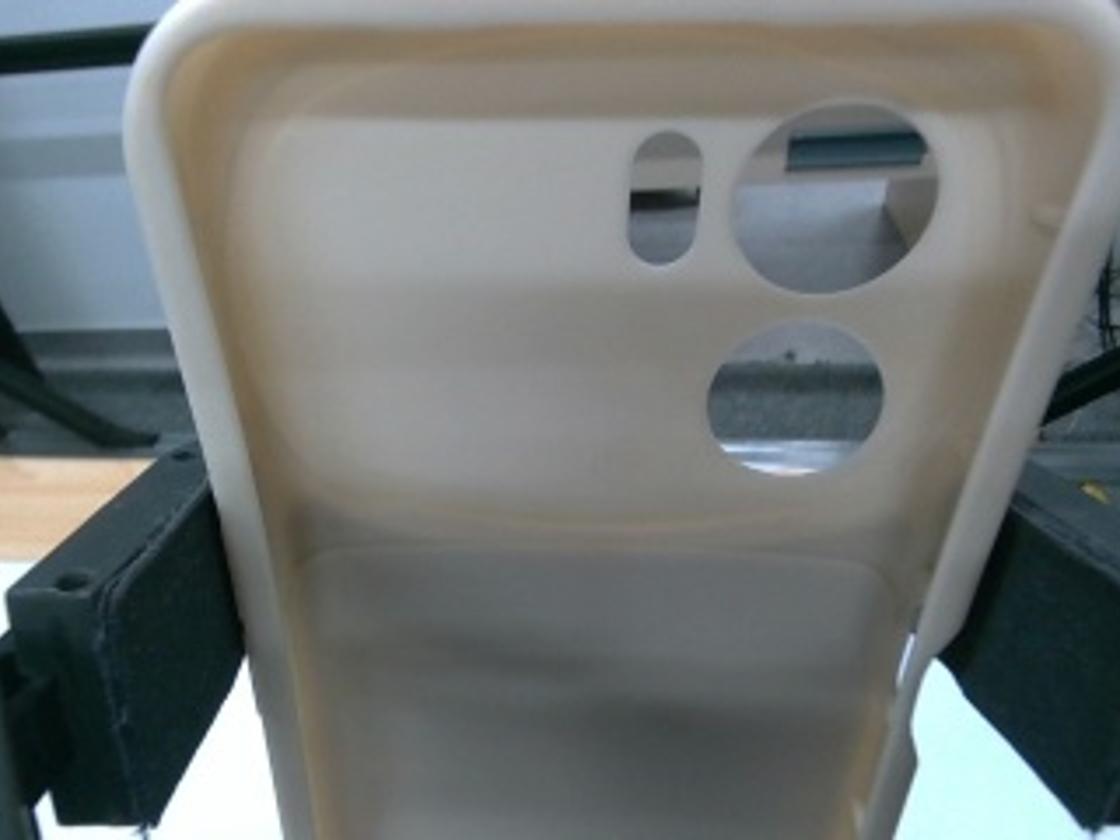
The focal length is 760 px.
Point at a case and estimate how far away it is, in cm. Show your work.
Location: (596, 439)
Opposite edges: (197, 420), (1034, 420)
Apparent size = 1034 - 197 = 837 px
Physical size ≈ 7.3 cm
Distance from the camera = focal length * physical size / apparent size = 760 * 7.3 / 837 = 6.6 cm
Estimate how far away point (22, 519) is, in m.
0.44
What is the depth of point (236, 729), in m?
0.31
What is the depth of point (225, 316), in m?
0.07
